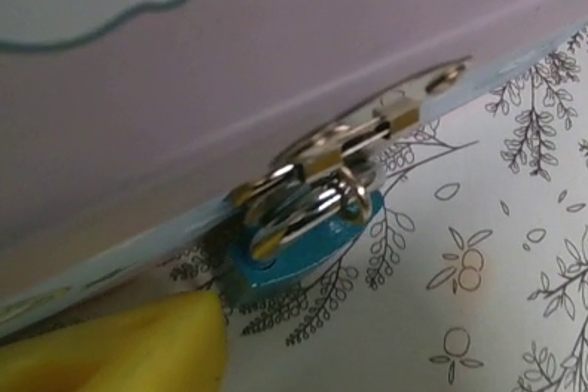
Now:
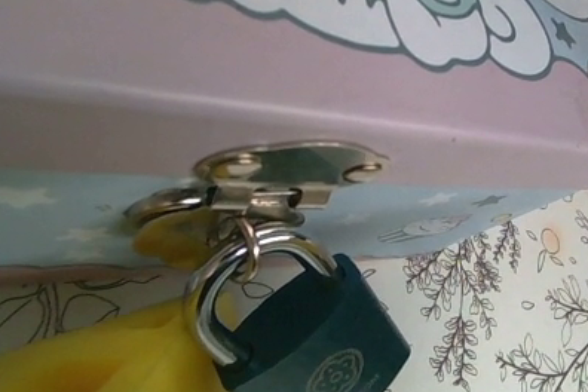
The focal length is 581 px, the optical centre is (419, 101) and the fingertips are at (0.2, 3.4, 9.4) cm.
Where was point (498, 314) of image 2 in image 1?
[578, 103]
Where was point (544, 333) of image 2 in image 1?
out of view
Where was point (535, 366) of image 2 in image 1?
out of view
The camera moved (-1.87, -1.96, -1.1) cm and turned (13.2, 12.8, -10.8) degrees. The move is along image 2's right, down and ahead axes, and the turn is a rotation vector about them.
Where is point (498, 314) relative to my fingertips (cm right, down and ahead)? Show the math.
Match in image 1: (578, 103)
Lens distortion: small
Corrected for the turn = (578, 103) rotated by (-13.2, -12.8, 10.8) degrees = (432, 255)
Parallax in x = 432 − 498 = -66 px
Pixels from centre = 432 − 419 = 13 px
Depth = (focal length × move right − pixels from centre × move ahead) ÷ parallax = (581 × (-1.87) − 13 × (-1.1)) ÷ (-66) = (-1086.47 − (-14.3)) ÷ (-66) = -1072.17 ÷ (-66) = 16.2 cm
Right of the camera = (x − centre x) × depth ÷ focal length = (498 − 419) × 16.2 ÷ 581 = 2.2 cm
Down from the camera = (y − centre y) × depth ÷ focal length = (314 − 101) × 16.2 ÷ 581 = 5.9 cm
From the fingertips = (right, down, depth) − fingertips = (2.2, 5.9, 16.2) − (0.2, 3.4, 9.4) = (2.0, 2.5, 6.8) cm
Between the fingers? no
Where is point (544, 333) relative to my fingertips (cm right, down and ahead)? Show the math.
Match in image 1: out of view, so can't triangulate
Depth by eye ≈ 17.1 cm
Right of the camera = (x − centre x) × depth ÷ focal length = (544 − 419) × 17.1 ÷ 581 = 3.7 cm
Down from the camera = (y − centre y) × depth ÷ focal length = (333 − 101) × 17.1 ÷ 581 = 6.8 cm
From the fingertips = (right, down, depth) − fingertips = (3.7, 6.8, 17.1) − (0.2, 3.4, 9.4) = (3.5, 3.4, 7.7) cm
Between the fingers? no
